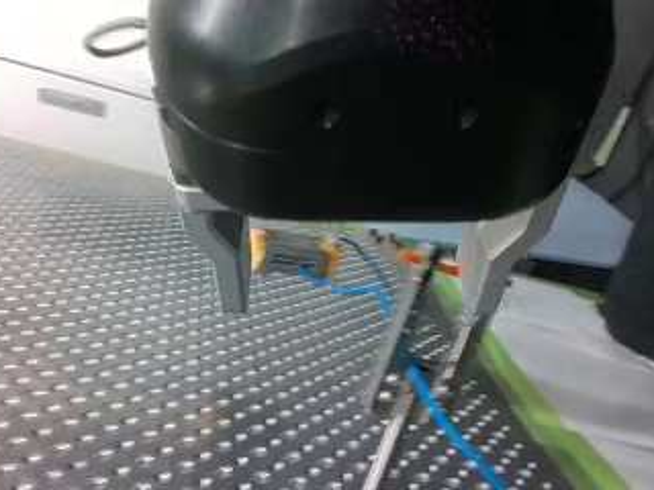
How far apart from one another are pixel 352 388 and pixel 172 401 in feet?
0.44

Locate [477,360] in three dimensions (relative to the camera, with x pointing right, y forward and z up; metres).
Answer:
(0.134, 0.554, -0.103)

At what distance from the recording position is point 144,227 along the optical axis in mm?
612

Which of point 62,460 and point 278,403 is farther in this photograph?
point 278,403

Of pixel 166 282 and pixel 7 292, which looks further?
pixel 166 282

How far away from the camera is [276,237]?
1.362 ft

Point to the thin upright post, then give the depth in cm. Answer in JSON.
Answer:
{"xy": [399, 327], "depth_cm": 20.6}

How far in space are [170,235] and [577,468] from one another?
1.347 feet

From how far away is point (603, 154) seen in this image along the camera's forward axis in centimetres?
131.3

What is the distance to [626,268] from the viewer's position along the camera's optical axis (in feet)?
2.78

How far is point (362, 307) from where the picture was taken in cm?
59.1

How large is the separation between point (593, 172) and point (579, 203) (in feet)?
0.50

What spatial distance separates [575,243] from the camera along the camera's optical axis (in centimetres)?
102.1

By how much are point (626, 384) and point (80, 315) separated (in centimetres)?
53.9

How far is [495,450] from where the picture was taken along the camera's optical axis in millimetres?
417

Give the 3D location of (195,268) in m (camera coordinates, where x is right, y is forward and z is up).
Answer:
(-0.119, 0.555, -0.021)

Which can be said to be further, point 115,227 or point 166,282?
point 115,227

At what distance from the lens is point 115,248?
0.54 metres
